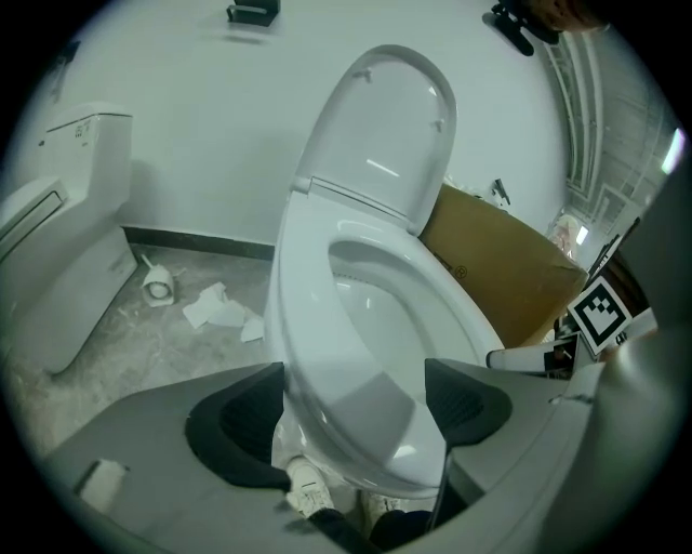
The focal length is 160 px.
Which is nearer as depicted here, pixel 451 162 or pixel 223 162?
pixel 223 162

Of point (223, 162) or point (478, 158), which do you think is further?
point (478, 158)

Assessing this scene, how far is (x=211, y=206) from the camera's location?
534 mm

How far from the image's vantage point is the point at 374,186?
0.410 meters

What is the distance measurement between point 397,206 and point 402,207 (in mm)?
19

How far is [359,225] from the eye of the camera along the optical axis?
0.340 m

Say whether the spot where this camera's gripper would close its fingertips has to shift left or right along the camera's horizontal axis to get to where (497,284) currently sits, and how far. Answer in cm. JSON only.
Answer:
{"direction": "right", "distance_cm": 32.2}

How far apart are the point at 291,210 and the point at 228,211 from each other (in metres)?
0.565

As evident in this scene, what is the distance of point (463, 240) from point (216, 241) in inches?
37.59

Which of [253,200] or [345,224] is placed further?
[253,200]

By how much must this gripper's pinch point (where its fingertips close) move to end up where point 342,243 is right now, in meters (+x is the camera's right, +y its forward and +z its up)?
(-0.022, 0.193, 0.116)

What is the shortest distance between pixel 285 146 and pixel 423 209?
21.66 inches

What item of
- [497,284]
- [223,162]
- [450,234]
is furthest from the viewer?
[223,162]

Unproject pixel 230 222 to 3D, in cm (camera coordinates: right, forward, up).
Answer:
(-52.4, 60.8, 24.2)

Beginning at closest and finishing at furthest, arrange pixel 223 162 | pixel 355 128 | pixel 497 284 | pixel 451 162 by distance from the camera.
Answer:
pixel 497 284
pixel 355 128
pixel 223 162
pixel 451 162

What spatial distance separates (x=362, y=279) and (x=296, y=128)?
23.99 inches

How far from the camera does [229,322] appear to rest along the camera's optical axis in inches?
18.08

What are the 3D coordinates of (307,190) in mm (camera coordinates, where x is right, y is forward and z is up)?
(-95, 339, 196)

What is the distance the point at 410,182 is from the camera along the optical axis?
426mm

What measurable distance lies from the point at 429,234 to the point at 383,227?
173 millimetres

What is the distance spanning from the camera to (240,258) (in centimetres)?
71.4

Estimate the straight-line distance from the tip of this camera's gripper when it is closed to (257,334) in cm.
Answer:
49.8

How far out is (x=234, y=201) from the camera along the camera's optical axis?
1.844 ft

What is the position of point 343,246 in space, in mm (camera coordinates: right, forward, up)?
(-12, 311, 60)

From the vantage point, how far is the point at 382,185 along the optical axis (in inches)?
16.27

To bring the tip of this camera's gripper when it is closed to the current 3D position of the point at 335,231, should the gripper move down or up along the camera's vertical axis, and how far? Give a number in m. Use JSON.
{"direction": "up", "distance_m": 0.134}

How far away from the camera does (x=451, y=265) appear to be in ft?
1.286
